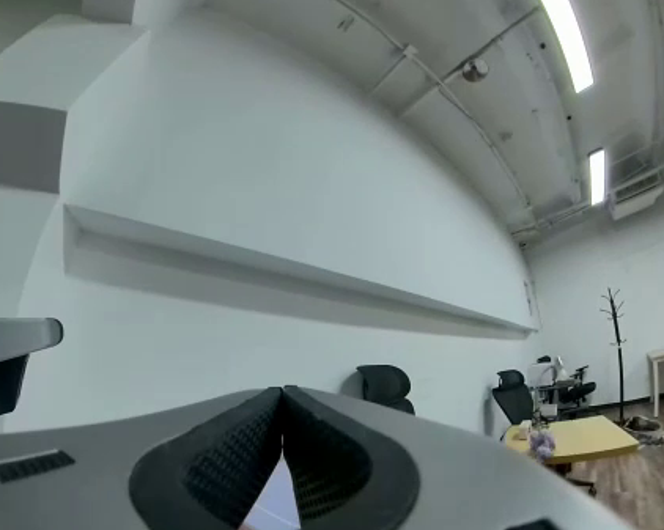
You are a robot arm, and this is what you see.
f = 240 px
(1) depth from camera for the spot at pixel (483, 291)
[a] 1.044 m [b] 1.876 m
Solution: b
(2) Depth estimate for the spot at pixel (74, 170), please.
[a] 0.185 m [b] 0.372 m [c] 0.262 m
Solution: b
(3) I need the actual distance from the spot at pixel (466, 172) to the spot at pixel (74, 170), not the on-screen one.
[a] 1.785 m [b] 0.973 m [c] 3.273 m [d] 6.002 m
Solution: c
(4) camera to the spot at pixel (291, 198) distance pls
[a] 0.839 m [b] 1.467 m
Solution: a
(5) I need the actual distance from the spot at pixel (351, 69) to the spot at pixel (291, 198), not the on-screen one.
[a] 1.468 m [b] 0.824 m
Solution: a
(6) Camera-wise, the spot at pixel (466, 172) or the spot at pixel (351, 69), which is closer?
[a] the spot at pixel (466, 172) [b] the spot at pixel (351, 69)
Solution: b
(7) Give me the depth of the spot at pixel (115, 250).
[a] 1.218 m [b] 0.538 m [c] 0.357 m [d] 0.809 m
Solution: b
